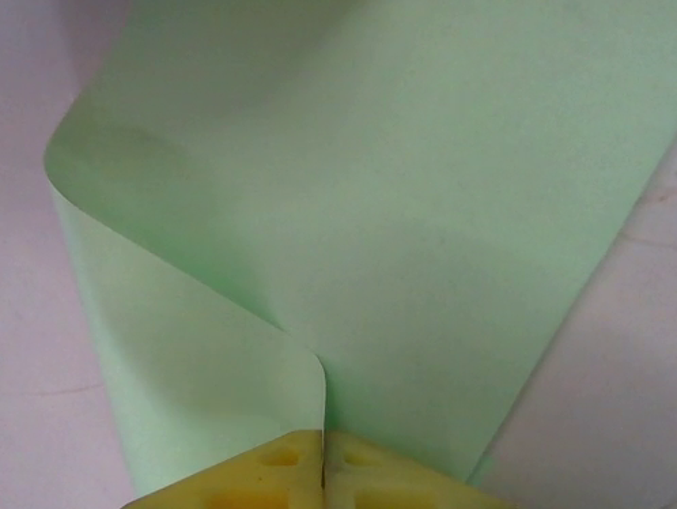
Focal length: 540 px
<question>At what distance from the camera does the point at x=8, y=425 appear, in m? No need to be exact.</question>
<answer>0.14</answer>
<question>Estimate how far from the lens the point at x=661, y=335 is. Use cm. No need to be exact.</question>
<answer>7</answer>
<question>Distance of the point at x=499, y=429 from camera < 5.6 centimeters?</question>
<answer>no</answer>
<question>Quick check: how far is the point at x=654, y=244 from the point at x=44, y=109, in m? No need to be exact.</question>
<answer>0.12</answer>
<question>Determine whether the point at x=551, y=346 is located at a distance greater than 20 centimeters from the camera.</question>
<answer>no</answer>
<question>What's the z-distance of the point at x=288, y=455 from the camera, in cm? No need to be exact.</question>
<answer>8</answer>
